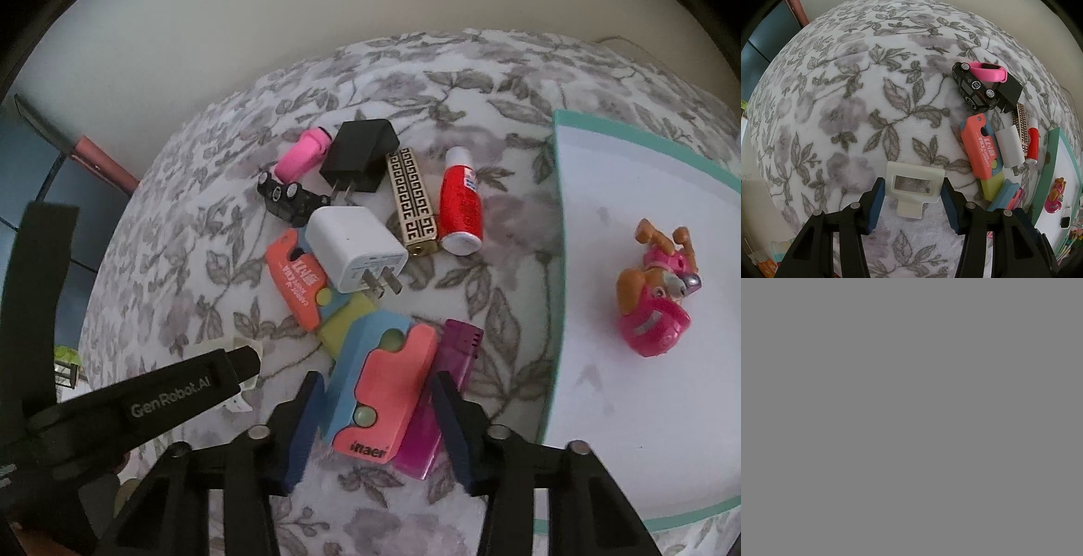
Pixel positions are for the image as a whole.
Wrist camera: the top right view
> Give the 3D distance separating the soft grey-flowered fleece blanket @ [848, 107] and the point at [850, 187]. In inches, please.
3.9
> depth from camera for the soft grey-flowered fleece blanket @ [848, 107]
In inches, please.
5.9
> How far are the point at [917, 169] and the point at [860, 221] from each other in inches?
2.3
